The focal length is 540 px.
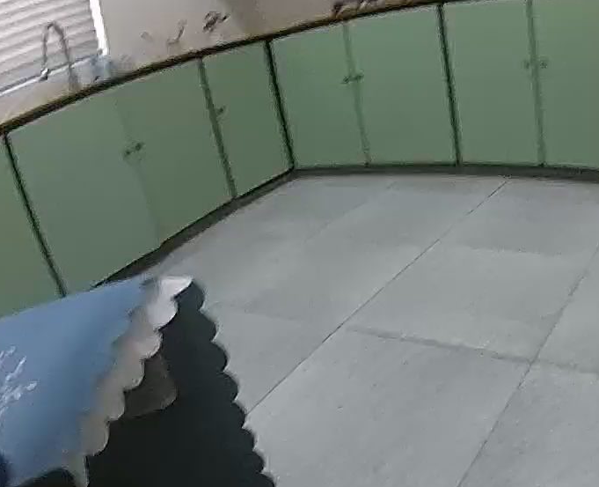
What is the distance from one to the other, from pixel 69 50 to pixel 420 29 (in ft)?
5.275

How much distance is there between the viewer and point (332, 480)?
84.1 cm

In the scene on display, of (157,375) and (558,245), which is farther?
(558,245)

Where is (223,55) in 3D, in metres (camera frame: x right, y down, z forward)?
(-0.387, -0.877, 2.410)

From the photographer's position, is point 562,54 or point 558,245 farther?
point 562,54

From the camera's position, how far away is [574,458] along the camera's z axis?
2.349 ft

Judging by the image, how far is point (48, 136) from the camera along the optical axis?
1831mm

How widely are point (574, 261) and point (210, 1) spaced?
2.540 m

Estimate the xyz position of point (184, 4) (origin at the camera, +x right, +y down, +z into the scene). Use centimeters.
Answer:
(-70.9, -135.1, 279.4)

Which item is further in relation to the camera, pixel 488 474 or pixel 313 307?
pixel 313 307

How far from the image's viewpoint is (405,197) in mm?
2075

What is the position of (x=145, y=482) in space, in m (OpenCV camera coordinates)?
(-0.194, 0.262, 0.575)

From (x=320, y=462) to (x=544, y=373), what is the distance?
45.7cm

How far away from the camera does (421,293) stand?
134.8 centimetres

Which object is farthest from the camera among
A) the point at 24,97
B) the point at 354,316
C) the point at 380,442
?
the point at 24,97

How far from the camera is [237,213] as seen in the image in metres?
2.512

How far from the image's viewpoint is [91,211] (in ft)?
6.541

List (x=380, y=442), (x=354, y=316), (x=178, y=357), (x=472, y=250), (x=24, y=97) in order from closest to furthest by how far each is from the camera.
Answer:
(x=178, y=357)
(x=380, y=442)
(x=354, y=316)
(x=472, y=250)
(x=24, y=97)

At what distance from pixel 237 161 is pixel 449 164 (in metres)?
0.966

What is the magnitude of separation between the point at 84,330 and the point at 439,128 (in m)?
1.997

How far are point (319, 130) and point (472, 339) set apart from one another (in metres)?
1.705

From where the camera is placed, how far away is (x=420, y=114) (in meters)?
2.210

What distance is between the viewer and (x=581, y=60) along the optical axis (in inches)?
65.85
